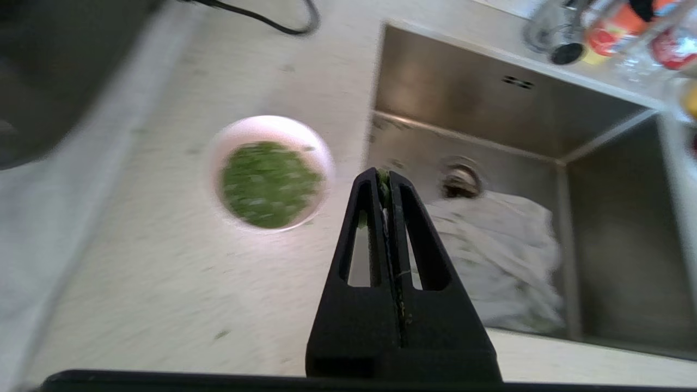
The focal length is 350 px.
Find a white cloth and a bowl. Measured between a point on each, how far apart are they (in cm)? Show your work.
White cloth: at (494, 229), depth ~ 68.3 cm
Bowl: at (262, 128), depth ~ 38.5 cm
Offset across the image ~ 40.3 cm
Depth offset = 68.3 - 38.5 = 29.8 cm
Straight-line distance = sqrt(offset across the image**2 + depth offset**2) = sqrt(40.3**2 + 29.8**2) = 50.1 cm
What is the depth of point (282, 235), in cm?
39.2
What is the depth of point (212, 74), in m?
0.439
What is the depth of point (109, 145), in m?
0.378
